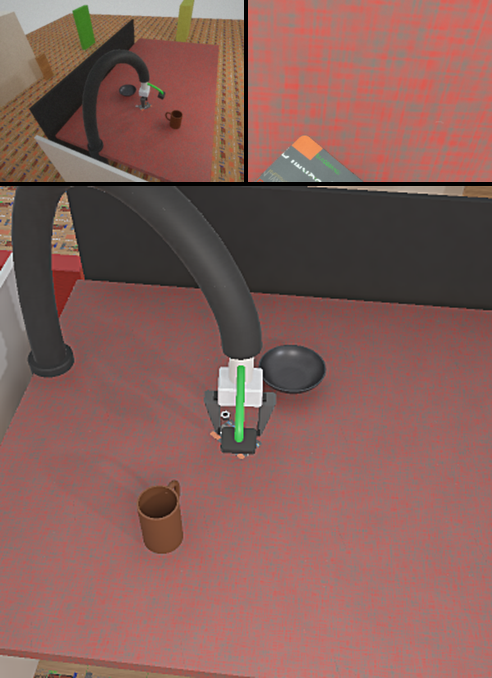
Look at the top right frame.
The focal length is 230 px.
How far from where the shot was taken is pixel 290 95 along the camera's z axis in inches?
4.14

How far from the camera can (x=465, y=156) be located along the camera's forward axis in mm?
138

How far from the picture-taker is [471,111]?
130mm

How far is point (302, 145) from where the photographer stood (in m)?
0.112

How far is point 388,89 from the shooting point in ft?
0.381

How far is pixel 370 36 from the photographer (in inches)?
4.23

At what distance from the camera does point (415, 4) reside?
0.109m

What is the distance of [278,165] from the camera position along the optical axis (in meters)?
0.112

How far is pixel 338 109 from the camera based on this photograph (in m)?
0.113
